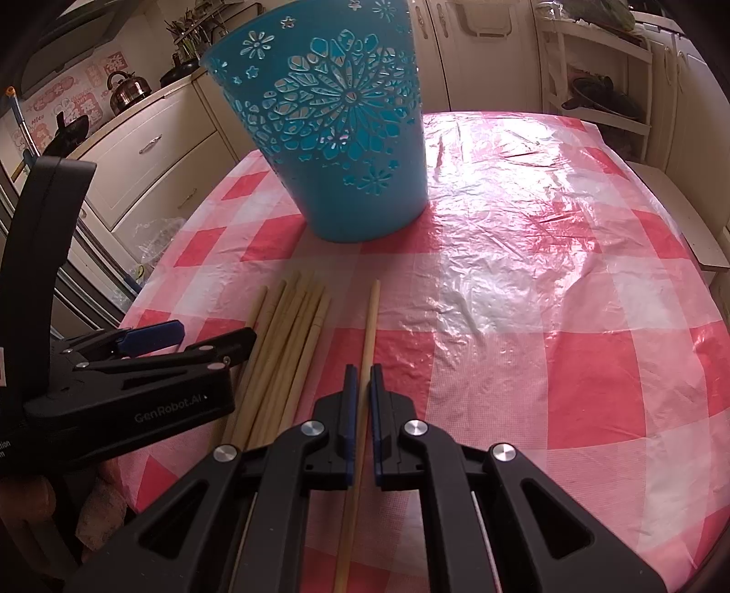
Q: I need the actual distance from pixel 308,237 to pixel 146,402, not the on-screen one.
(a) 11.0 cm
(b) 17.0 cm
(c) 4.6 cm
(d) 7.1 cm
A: b
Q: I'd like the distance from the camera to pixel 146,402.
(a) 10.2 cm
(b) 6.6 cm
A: b
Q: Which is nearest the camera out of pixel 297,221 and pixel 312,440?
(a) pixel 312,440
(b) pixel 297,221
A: a
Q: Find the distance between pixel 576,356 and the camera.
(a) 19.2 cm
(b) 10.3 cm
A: b
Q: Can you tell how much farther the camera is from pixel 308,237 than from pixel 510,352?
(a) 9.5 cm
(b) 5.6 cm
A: a
